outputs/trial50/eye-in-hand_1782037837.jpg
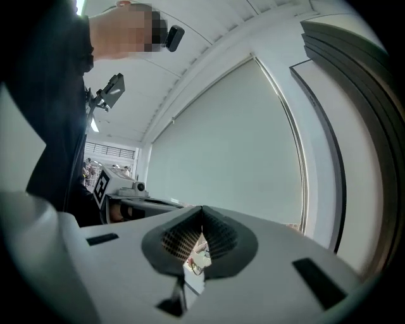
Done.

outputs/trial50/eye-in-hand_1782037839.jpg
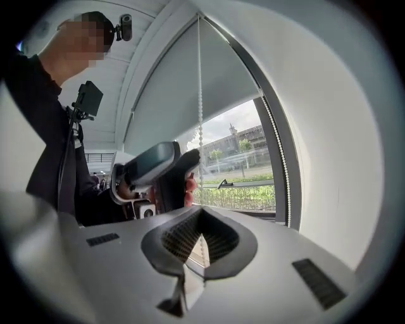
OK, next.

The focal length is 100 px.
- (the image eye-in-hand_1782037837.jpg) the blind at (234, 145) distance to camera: 0.82 metres
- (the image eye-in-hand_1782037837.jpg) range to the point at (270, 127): 0.59 metres
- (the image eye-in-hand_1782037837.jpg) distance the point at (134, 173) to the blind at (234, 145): 5.17 metres
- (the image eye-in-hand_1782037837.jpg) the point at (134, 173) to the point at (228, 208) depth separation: 3.48 metres
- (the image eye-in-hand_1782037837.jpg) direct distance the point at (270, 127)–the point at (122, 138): 4.58 metres
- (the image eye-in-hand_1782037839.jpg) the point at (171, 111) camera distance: 0.54 metres
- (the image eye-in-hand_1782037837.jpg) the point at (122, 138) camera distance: 3.16 metres
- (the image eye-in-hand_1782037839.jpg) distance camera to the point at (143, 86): 1.01 metres
